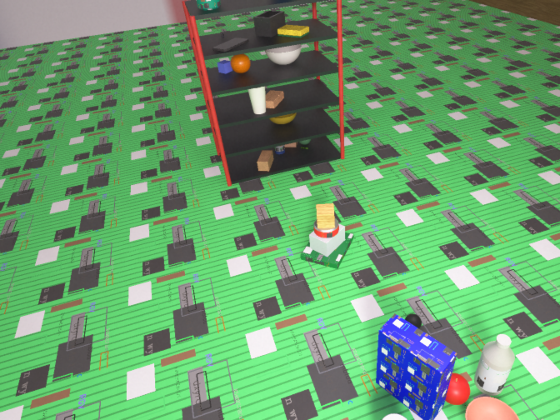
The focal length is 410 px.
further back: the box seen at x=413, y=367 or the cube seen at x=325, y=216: The cube
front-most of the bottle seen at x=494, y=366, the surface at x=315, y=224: The bottle seen at x=494, y=366
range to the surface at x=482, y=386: 0.97 m
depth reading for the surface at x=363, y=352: 1.11 m
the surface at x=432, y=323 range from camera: 1.16 m
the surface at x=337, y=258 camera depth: 1.38 m
